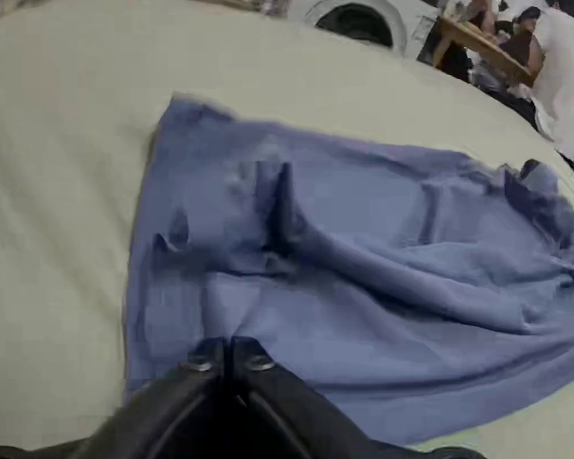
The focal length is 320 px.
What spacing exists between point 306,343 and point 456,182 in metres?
0.240

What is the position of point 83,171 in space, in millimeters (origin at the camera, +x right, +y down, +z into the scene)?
(-134, -37, 183)

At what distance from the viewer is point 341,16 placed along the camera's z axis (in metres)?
1.076

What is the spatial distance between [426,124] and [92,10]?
62.9 centimetres

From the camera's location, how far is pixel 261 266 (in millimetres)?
181

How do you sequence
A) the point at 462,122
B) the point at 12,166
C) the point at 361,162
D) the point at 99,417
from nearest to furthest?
the point at 99,417
the point at 12,166
the point at 361,162
the point at 462,122

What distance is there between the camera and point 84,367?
116 millimetres

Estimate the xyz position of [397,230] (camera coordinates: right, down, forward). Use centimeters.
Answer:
(8.5, 0.2, 24.1)

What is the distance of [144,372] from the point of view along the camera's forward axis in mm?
126

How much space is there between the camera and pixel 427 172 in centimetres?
30.0

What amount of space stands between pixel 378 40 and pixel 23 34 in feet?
4.122

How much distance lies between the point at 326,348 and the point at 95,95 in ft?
0.922

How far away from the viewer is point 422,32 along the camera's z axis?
3.654ft

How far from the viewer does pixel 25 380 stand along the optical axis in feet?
0.327

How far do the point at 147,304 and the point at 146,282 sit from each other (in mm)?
13

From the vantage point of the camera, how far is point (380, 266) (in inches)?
7.25

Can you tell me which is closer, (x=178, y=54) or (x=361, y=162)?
(x=361, y=162)

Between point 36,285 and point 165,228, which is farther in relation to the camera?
point 165,228

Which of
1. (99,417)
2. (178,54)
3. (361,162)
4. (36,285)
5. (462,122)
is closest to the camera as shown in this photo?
(99,417)

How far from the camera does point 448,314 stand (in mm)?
194

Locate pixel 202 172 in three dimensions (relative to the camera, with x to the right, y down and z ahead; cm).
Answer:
(-5.5, -3.7, 20.5)

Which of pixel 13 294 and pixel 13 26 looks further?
pixel 13 26

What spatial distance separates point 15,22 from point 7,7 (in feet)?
0.231
